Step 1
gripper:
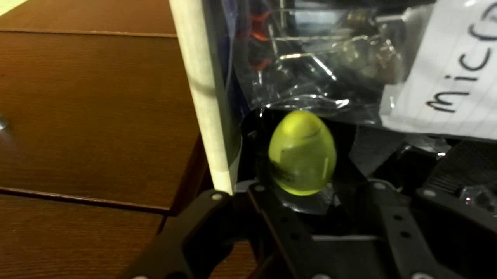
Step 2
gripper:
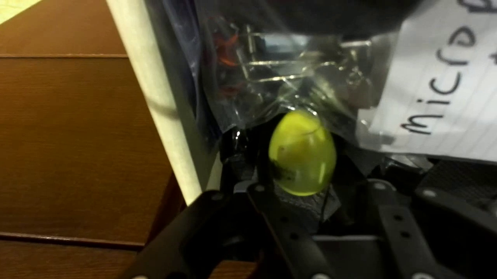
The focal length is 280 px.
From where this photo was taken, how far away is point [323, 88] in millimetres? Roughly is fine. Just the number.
122
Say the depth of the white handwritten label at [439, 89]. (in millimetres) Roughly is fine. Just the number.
108
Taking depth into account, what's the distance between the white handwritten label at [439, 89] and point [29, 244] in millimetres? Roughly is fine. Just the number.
233
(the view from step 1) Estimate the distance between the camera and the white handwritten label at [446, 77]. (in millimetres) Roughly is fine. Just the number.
118
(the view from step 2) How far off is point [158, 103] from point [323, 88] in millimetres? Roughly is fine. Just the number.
69
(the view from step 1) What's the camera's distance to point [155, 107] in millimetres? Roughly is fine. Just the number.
247
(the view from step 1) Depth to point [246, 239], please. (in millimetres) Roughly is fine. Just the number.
124
